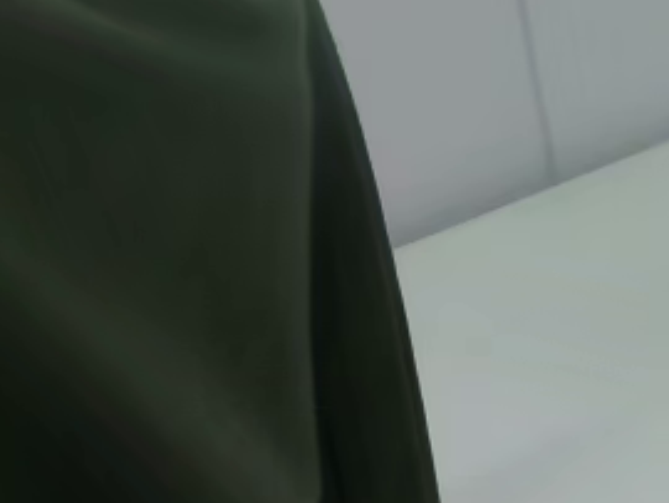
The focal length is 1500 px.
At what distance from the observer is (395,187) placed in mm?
960

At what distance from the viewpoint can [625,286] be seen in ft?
2.510

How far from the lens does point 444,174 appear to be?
0.979 meters

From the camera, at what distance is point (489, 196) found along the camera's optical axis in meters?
0.999

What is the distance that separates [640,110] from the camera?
3.457 ft

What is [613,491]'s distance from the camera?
53.5 cm

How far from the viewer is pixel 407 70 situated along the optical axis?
0.955 m

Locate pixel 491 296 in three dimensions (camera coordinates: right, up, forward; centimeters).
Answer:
(8.4, -2.4, 79.9)

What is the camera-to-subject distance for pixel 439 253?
90.4cm

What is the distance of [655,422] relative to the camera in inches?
23.01
